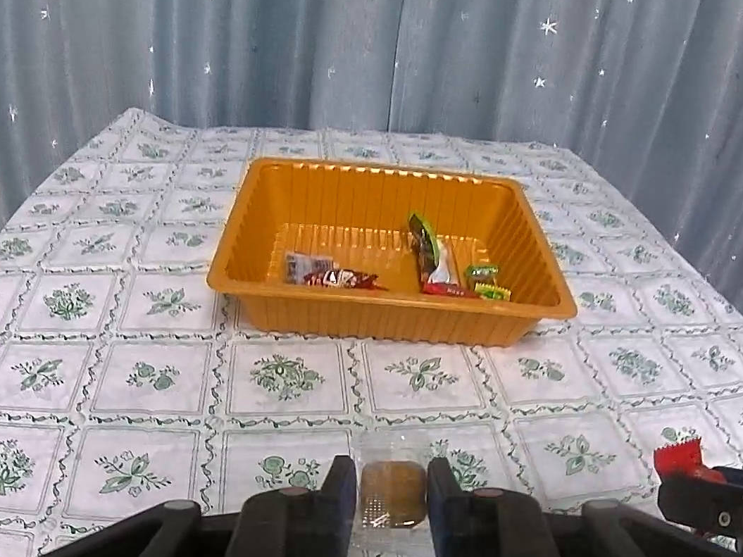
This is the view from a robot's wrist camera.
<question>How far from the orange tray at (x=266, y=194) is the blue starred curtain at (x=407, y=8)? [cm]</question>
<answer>45 cm</answer>
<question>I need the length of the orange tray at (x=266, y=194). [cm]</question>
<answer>28 cm</answer>
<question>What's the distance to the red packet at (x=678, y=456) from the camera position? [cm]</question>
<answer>19 cm</answer>
